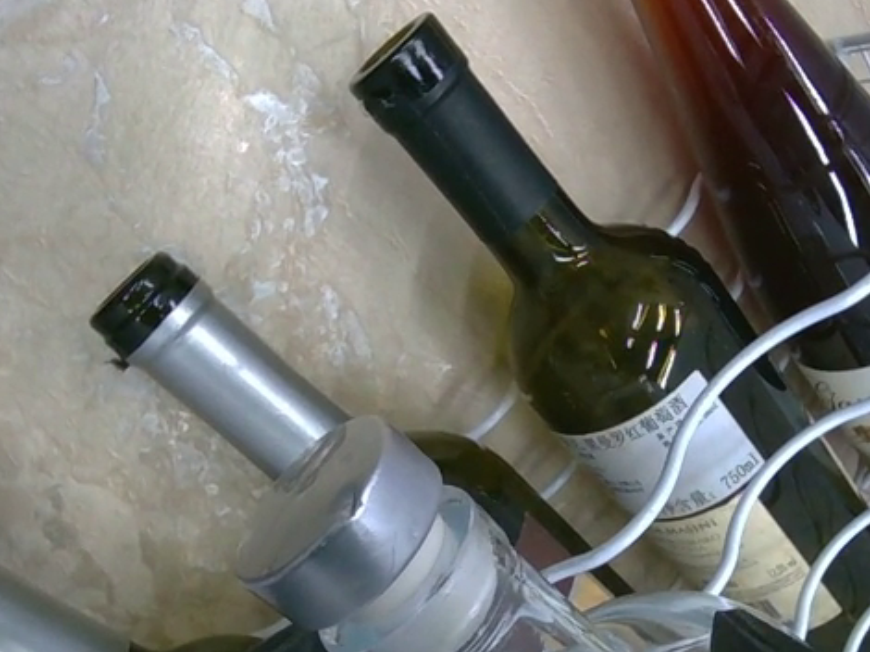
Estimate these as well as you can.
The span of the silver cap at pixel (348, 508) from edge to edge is 30 mm.
